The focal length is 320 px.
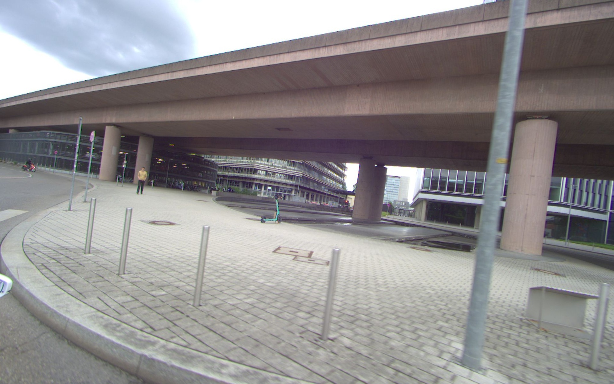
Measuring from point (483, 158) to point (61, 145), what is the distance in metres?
61.5

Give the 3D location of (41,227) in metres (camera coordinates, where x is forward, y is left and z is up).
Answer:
(7.26, 6.14, -0.58)

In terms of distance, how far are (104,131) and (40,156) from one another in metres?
12.1

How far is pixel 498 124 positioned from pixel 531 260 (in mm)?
14390

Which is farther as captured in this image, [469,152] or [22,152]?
[22,152]

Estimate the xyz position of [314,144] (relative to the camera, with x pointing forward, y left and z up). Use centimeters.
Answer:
(4314, -80, 736)

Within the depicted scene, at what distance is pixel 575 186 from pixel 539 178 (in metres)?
36.1

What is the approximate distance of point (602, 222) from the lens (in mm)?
55629

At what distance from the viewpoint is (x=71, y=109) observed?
50793 mm

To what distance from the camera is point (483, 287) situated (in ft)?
22.3

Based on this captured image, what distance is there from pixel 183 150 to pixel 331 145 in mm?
36981

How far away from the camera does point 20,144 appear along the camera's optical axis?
62296 millimetres

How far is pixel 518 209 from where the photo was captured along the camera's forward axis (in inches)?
697

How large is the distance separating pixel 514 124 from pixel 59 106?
63.9 metres

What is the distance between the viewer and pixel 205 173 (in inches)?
2492

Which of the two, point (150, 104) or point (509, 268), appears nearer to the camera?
point (509, 268)

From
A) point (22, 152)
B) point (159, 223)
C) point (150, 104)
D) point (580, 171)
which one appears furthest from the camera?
point (22, 152)

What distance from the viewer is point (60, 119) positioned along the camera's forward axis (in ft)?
177

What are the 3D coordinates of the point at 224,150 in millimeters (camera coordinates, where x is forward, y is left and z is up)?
(55365, 14636, 8393)

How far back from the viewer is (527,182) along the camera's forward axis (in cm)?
1762

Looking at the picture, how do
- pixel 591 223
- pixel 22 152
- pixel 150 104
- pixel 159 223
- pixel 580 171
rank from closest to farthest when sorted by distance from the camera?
pixel 159 223
pixel 580 171
pixel 150 104
pixel 591 223
pixel 22 152

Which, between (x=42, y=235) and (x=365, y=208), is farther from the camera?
(x=365, y=208)

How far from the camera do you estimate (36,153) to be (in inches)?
2192
